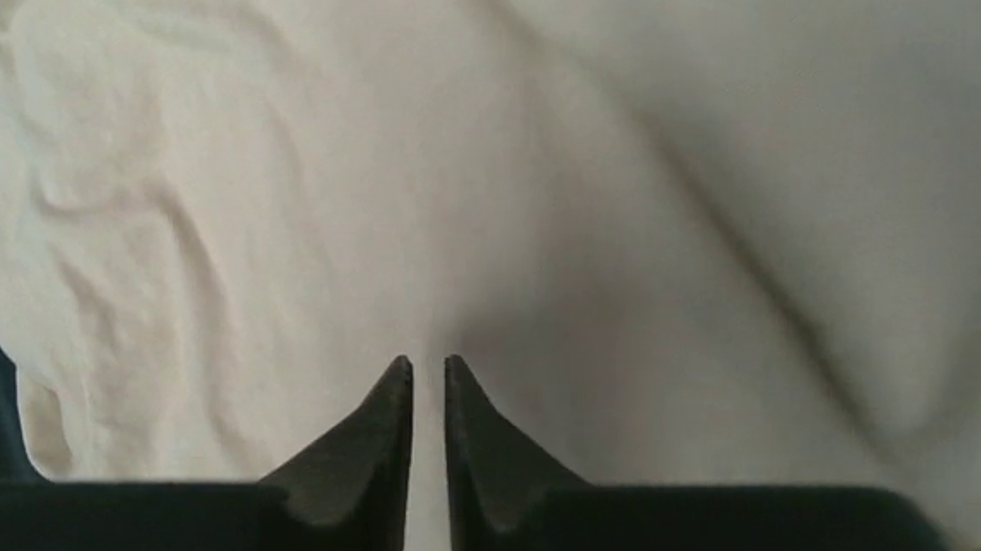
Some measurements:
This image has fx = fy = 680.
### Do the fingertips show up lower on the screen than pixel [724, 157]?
yes

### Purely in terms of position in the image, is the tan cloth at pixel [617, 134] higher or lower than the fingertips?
higher

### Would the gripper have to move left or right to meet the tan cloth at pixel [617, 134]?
right

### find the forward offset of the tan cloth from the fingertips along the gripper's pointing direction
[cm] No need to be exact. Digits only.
3

